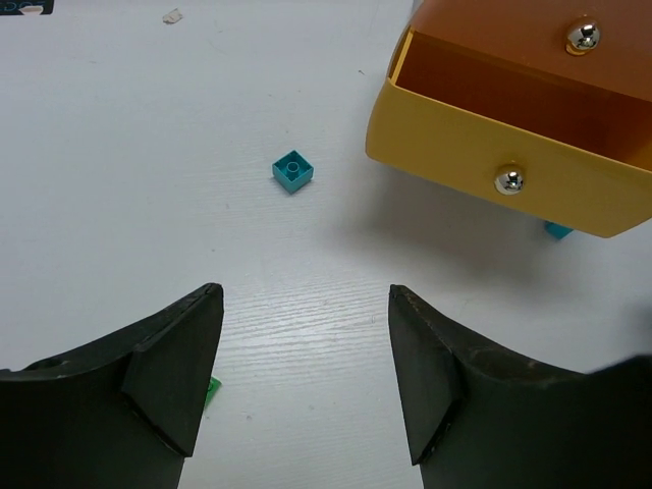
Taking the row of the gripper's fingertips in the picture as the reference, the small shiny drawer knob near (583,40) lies above it.
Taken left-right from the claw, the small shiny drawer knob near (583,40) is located 7.0 in to the right.
